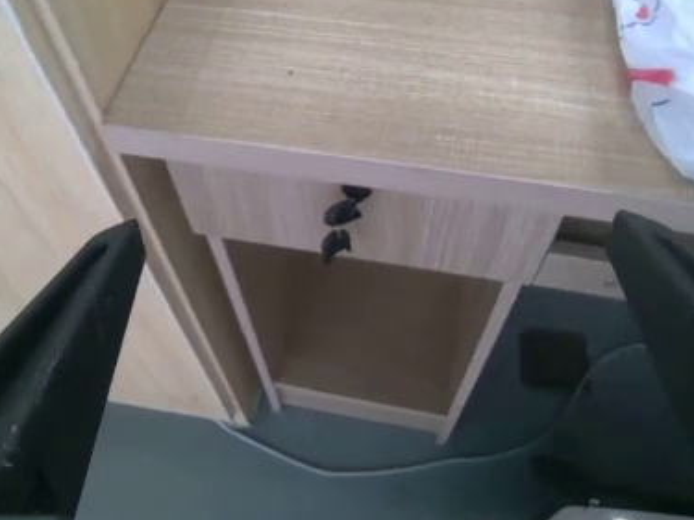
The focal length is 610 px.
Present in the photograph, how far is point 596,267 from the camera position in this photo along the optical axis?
1.545 ft

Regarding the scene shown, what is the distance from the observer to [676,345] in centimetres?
10.9

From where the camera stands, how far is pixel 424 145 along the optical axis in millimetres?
393

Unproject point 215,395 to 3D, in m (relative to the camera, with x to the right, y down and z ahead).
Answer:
(-0.177, 0.180, 0.807)

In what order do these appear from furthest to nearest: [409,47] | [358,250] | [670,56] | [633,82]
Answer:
[358,250]
[409,47]
[633,82]
[670,56]

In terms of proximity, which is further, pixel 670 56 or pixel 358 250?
pixel 358 250

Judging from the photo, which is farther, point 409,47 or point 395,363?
point 395,363

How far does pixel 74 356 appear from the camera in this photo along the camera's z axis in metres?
0.093

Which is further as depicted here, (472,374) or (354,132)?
(472,374)

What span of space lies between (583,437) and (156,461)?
2.247 feet

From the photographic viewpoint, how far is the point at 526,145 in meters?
0.393

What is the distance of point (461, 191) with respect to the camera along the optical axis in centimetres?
39.6

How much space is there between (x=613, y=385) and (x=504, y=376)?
176 millimetres

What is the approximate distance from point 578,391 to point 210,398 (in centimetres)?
59.7

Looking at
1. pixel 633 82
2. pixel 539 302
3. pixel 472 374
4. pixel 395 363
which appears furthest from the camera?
pixel 539 302

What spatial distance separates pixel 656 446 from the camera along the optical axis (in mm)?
991

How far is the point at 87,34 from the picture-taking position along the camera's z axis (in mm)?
375

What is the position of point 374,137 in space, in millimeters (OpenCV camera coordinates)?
(16, -77, 396)

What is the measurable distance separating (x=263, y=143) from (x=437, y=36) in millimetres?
156

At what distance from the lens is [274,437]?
996 millimetres

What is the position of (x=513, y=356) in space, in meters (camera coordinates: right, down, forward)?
(0.279, 0.166, 1.067)

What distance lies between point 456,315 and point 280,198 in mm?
563

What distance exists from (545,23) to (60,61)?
1.094 ft
